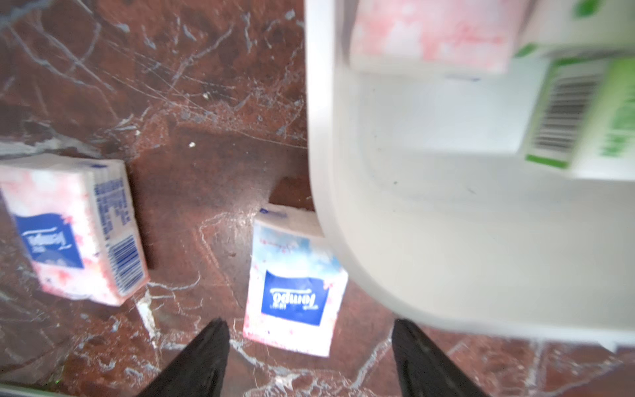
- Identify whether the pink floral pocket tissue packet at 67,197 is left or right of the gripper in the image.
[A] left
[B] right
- [A]
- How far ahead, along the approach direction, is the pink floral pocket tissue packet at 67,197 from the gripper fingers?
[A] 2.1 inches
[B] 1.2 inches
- [B]
